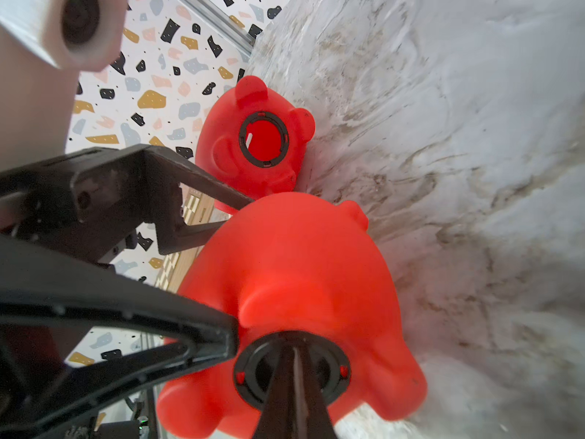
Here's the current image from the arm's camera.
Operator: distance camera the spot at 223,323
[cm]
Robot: I'd estimate 7.6 cm.
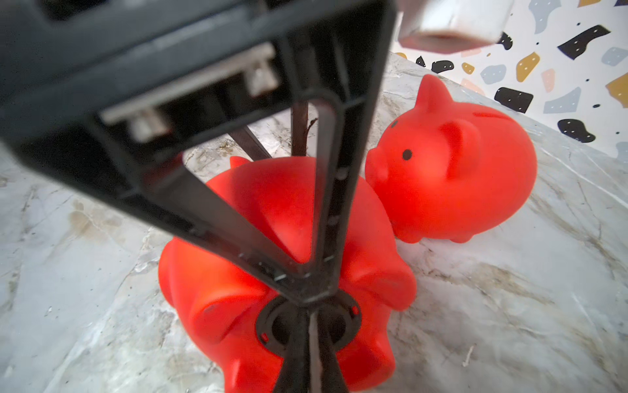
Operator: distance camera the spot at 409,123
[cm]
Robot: I'd estimate 16.2 cm.
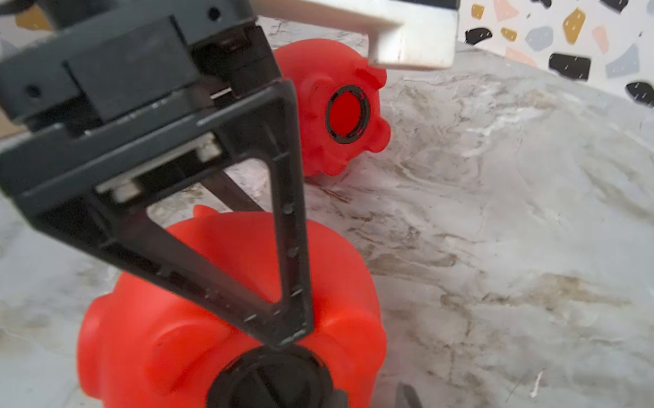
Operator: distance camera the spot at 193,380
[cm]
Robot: I'd estimate 12.6 cm.
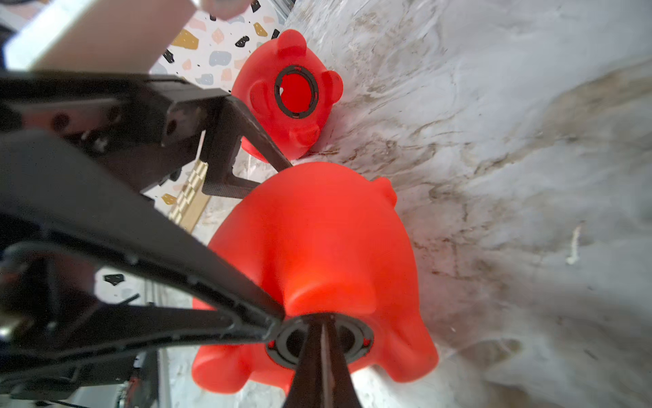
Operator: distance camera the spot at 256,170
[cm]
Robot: I'd estimate 35.9 cm.
